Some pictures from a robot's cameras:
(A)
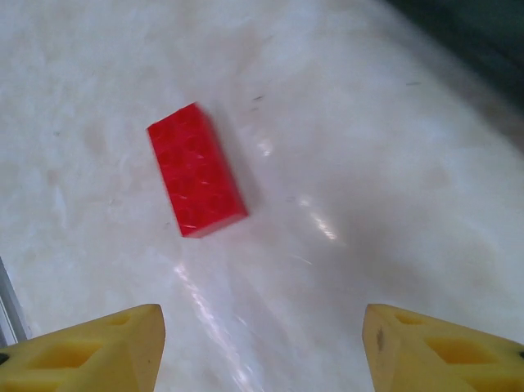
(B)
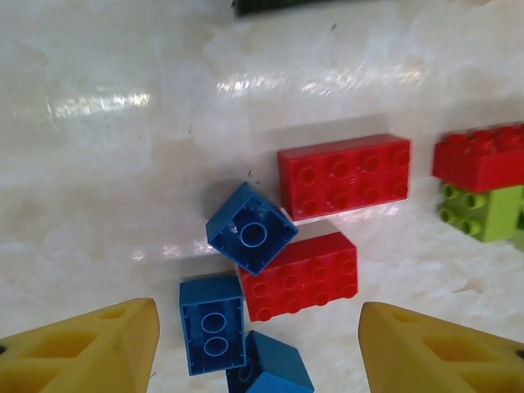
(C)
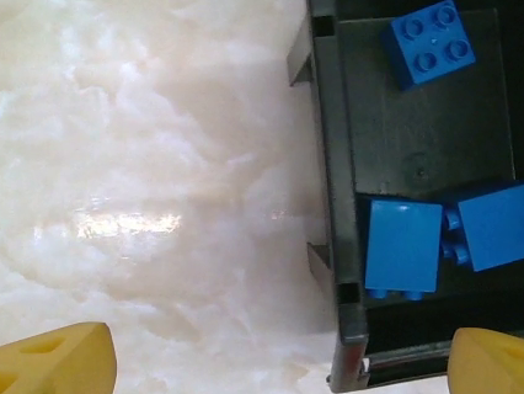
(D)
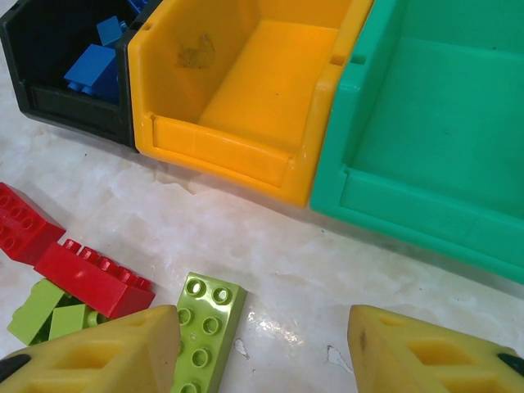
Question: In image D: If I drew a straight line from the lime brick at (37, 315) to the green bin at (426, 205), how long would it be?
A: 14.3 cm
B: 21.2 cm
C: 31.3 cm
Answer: B: 21.2 cm

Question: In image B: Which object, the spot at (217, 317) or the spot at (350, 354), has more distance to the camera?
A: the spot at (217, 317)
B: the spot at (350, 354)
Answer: B: the spot at (350, 354)

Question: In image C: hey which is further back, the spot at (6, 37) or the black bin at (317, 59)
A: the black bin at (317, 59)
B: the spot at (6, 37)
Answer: B: the spot at (6, 37)

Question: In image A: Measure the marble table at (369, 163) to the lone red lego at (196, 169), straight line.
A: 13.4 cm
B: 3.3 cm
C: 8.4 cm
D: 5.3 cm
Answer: C: 8.4 cm

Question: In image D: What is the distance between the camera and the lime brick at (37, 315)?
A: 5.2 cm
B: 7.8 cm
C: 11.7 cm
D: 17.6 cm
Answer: D: 17.6 cm

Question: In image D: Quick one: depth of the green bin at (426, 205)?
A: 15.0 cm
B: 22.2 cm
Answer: A: 15.0 cm

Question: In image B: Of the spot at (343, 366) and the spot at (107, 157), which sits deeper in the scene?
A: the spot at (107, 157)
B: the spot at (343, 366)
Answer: B: the spot at (343, 366)

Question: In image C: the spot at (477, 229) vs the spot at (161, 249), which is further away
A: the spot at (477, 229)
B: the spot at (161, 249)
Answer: B: the spot at (161, 249)

